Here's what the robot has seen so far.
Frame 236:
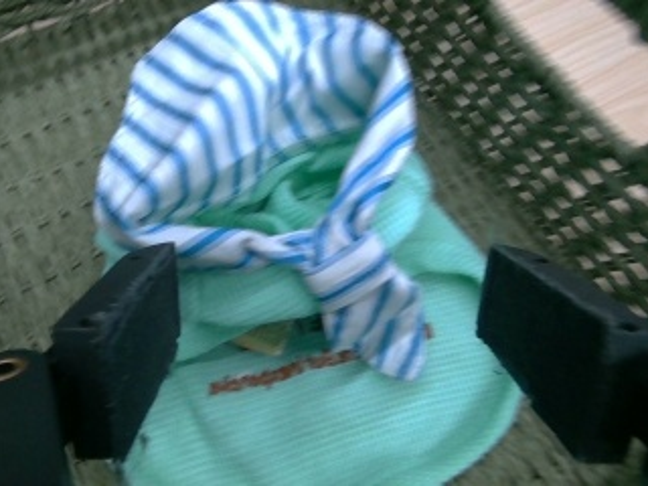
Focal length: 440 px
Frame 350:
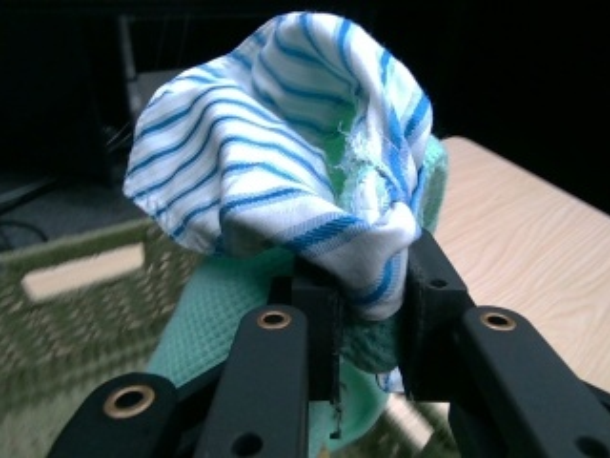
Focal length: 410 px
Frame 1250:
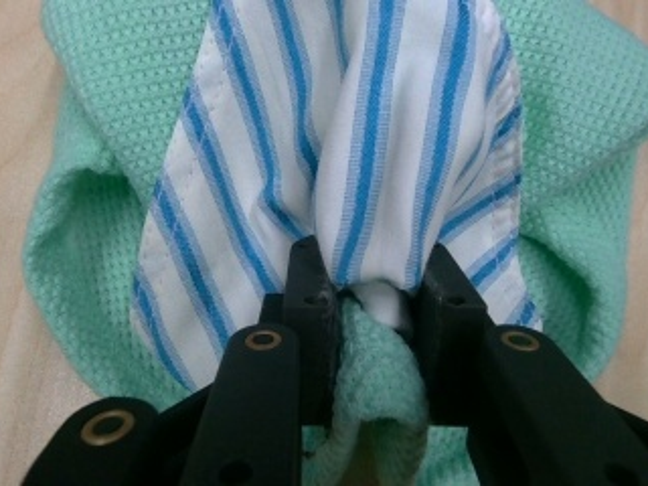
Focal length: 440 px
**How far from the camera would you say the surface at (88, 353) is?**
0.086 m

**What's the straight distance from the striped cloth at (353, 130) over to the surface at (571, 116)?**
0.055 m

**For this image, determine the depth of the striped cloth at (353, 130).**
0.082 m

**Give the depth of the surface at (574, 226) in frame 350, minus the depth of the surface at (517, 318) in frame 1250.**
0.492 m

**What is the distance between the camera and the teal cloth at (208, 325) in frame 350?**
0.094 m

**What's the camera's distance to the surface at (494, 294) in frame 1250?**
0.094 m

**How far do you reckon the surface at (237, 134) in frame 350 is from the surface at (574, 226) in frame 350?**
0.641 m

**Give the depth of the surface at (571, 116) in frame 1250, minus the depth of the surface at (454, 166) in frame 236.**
-0.136 m

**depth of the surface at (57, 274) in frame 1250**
0.086 m

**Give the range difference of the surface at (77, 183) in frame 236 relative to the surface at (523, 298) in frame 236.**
0.119 m

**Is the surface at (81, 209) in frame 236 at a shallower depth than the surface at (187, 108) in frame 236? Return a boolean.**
false

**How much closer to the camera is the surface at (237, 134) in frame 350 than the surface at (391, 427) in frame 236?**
0.090 m

